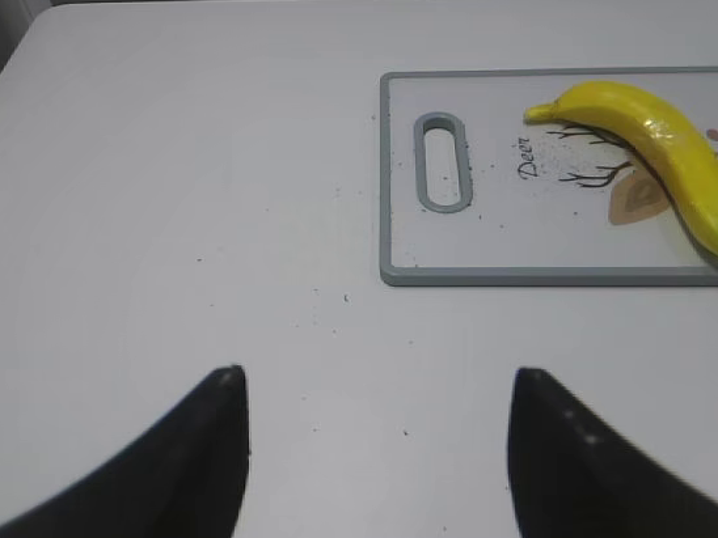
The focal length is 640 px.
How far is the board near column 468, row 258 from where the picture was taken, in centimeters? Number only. 42.4
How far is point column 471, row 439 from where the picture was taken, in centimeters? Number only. 35.3
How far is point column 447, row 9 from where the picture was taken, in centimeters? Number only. 61.8
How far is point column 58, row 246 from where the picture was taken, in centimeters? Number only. 44.9
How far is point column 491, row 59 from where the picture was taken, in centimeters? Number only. 56.6
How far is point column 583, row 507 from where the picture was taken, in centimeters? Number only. 8.5
